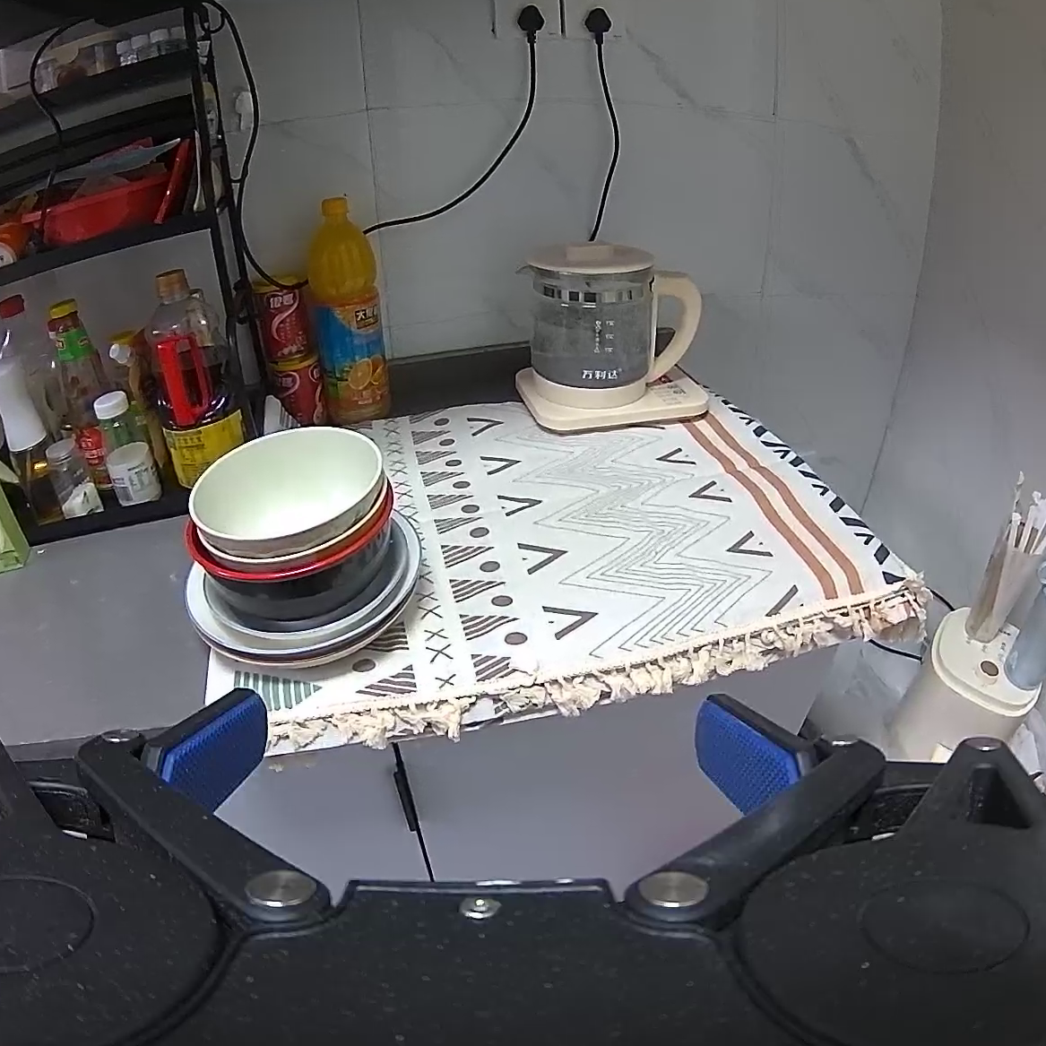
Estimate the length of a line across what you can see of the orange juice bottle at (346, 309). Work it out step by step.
Actual size ≈ 8.2 cm
Edges: (311, 314), (381, 306)
Size in the image = sqrt((381 - 311)^2 + (314 - 306)^2) = 70 px
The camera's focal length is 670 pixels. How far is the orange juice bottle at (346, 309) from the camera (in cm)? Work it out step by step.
Depth = focal length * actual size / size in the image = 670 * 8.2 / 70 = 78.5 cm
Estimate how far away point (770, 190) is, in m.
0.823
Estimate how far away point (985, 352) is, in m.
0.857
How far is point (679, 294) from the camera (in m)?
0.730
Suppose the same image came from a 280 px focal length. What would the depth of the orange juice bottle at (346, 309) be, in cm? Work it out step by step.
Depth = focal length * actual size / size in the image = 280 * 8.2 / 70 = 32.8 cm
